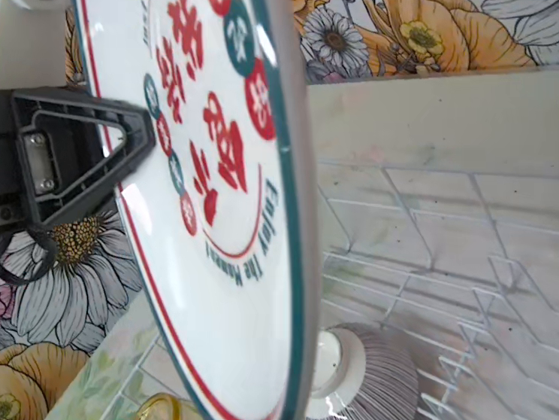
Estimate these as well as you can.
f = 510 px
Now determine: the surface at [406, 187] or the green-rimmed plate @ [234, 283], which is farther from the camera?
The surface at [406, 187]

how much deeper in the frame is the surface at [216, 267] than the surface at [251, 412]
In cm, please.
5 cm

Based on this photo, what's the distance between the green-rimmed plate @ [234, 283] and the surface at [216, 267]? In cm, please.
2 cm

